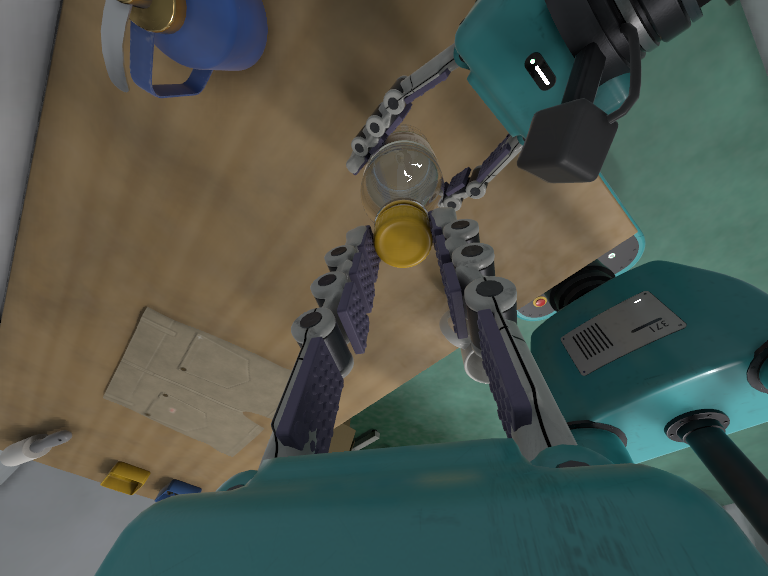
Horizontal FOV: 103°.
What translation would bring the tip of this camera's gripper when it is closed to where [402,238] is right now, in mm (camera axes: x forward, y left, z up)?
(6, 0, 8)

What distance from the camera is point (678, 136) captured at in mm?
1010

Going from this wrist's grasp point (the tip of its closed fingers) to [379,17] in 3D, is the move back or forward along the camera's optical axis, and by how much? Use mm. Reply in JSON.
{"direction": "forward", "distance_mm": 124}

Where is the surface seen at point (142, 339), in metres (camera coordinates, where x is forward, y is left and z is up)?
(0.518, 0.410, -0.087)

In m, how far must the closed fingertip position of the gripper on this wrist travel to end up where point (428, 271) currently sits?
0.277

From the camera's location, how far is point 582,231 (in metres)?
0.377

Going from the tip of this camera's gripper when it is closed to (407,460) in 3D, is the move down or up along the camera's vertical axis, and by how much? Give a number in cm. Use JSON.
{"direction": "down", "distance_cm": 4.4}

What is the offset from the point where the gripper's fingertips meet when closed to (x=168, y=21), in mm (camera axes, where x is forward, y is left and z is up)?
(47, 148, 154)

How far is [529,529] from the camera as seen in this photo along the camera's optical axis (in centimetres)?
3.3

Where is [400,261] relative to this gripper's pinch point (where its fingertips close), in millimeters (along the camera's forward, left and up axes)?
(13, 1, -3)

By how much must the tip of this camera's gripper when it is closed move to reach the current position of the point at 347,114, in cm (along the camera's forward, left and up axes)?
(16.9, 4.7, 16.4)

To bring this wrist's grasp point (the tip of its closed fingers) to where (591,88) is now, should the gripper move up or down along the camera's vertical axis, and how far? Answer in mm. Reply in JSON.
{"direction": "up", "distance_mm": 66}

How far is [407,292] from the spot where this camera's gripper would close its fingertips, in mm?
296

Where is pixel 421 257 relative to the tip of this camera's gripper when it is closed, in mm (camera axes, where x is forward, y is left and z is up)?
(11, -10, -1)

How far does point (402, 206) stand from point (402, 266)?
0.102 ft

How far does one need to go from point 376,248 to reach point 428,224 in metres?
0.029

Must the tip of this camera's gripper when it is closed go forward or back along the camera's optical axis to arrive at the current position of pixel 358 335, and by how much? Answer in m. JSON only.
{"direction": "back", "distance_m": 0.037}

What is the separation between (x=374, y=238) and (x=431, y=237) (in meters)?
0.029

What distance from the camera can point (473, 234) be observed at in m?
0.126

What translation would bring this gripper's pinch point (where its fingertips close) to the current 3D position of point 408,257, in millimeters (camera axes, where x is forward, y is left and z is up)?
(12, -3, -1)
